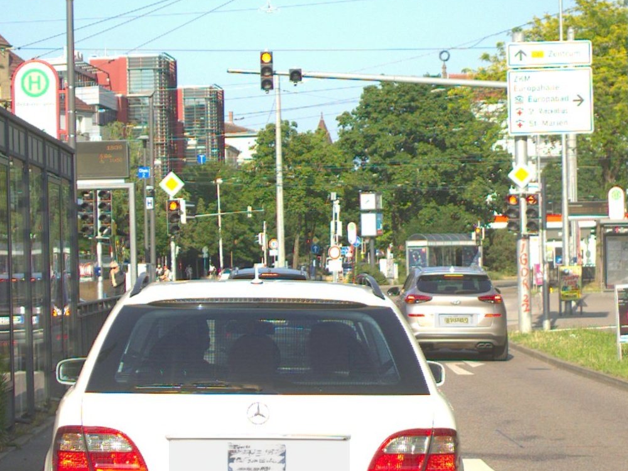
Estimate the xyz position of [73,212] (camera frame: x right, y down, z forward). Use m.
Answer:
(-2.38, -0.23, 21.27)

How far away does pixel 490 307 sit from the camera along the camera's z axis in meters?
36.4

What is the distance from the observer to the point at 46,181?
18.8 meters

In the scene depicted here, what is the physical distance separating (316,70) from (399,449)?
37.1m

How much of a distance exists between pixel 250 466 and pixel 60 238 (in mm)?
11862

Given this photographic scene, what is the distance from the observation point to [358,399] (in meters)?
8.21

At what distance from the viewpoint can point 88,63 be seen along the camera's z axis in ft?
81.0

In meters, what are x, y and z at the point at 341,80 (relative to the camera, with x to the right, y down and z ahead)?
(0.57, -3.25, 45.35)

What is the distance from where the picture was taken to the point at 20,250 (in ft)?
56.0

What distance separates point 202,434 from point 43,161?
11.0 meters

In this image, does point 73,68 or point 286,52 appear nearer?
point 73,68

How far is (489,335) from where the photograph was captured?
36.4 m

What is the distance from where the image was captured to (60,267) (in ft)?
65.9

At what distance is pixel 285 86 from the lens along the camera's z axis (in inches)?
1780

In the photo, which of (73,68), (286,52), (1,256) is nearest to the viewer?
(1,256)

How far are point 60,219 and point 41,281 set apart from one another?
1.53 m

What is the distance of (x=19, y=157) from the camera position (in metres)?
17.4

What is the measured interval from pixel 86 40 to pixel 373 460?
17.0 meters

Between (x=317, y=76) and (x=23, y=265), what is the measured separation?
28252mm

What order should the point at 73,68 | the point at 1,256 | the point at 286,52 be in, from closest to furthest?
the point at 1,256
the point at 73,68
the point at 286,52

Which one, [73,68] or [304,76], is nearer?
[73,68]

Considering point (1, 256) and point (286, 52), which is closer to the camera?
point (1, 256)

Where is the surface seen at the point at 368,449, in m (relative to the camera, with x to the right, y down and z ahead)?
(0.21, 0.81, 8.23)
